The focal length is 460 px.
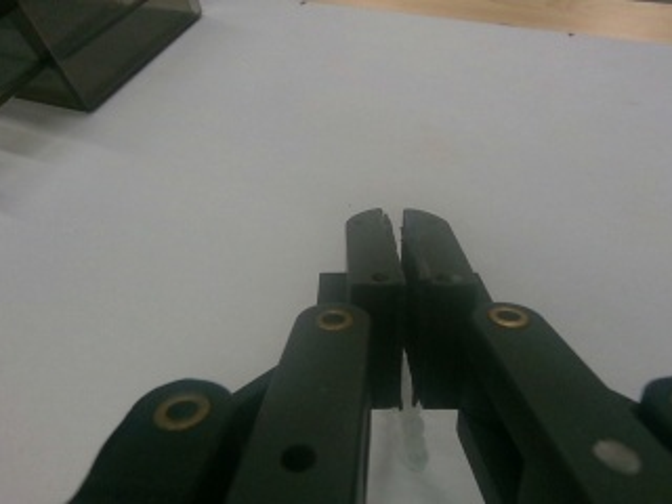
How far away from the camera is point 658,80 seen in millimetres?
261

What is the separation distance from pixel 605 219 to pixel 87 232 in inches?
9.95

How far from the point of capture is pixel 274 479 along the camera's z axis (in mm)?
47

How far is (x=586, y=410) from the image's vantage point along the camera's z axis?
0.052m

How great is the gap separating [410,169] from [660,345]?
136 millimetres

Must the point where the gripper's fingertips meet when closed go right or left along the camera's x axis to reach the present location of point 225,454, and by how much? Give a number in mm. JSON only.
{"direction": "left", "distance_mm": 28}

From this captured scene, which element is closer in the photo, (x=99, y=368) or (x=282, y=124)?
(x=99, y=368)

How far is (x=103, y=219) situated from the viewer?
241 millimetres

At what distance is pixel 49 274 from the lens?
222 millimetres

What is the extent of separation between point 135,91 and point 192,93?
4.1 cm

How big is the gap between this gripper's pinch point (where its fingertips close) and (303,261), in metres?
0.102

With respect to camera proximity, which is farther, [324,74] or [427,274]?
[324,74]

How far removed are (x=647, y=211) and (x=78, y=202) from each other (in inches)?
11.29

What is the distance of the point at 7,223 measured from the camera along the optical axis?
0.808 feet

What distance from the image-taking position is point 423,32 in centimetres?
32.1

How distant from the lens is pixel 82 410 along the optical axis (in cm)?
17.8

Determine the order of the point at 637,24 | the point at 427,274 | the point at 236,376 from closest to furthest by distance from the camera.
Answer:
the point at 427,274 → the point at 236,376 → the point at 637,24

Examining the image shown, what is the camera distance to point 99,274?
0.716 ft

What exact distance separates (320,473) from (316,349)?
0.071 feet

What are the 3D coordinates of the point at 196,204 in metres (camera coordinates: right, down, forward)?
(-0.072, -0.024, 0.240)

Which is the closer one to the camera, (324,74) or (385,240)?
(385,240)

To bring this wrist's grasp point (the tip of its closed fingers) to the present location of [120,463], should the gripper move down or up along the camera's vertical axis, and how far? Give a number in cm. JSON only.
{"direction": "down", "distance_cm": 1.7}

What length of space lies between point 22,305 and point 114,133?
12.3cm

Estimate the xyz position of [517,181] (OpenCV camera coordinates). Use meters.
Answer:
(0.091, -0.035, 0.225)

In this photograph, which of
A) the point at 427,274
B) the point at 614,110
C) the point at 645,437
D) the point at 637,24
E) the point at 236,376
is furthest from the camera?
the point at 637,24

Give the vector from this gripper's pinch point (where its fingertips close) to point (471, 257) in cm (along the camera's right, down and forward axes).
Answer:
(4.5, -0.4, 8.8)

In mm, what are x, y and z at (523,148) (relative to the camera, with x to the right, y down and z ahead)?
(101, -56, 239)
